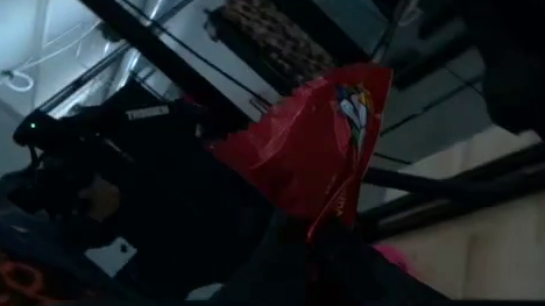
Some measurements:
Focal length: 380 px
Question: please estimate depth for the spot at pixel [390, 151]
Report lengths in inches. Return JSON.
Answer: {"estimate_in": 114.9}

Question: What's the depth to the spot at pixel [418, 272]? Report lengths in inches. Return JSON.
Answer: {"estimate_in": 22.8}

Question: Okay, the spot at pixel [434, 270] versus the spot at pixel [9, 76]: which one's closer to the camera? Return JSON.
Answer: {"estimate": "spot at pixel [434, 270]"}

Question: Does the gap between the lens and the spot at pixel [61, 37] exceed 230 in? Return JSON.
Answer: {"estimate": false}

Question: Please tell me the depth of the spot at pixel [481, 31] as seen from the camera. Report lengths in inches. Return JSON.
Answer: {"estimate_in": 18.1}

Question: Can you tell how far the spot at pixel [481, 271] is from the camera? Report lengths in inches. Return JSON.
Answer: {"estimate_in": 19.3}

